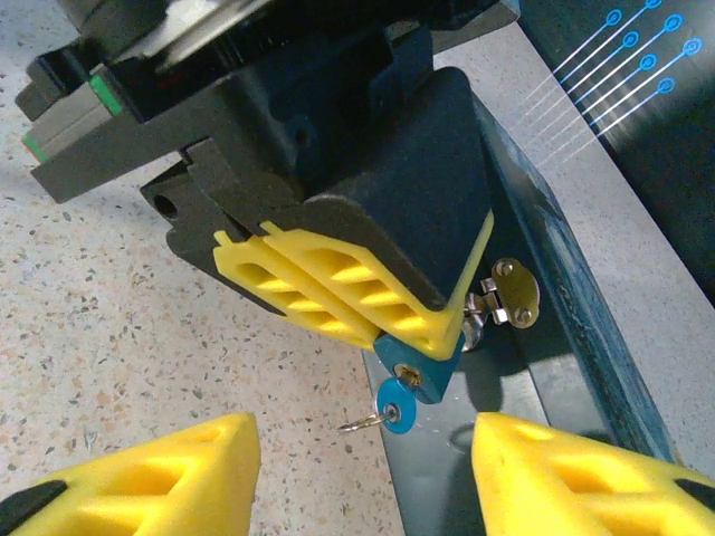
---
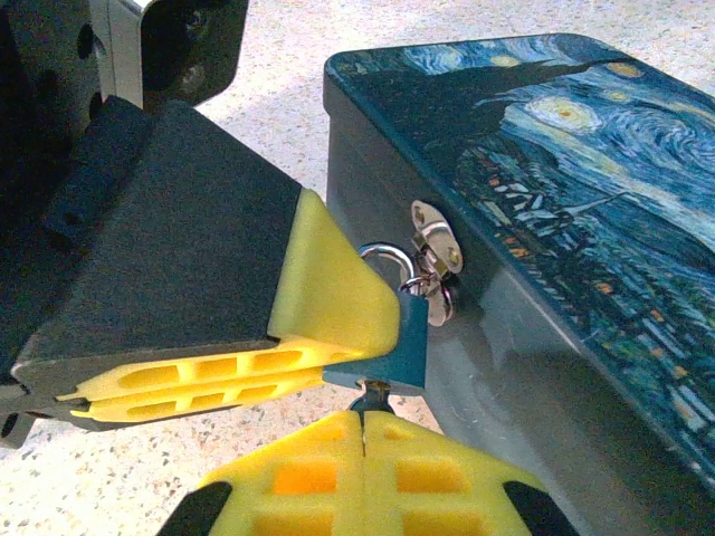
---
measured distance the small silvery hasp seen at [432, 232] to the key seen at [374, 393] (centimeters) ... 4.6
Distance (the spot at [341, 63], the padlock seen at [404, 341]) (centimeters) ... 9.8
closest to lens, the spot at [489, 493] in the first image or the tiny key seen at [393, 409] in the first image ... spot at [489, 493] in the first image
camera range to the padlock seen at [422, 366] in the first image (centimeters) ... 11.5
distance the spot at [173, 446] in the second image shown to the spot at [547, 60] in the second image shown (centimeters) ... 22.0
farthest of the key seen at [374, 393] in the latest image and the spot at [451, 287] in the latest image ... spot at [451, 287] in the latest image
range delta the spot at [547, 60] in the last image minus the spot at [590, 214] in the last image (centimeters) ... 5.5
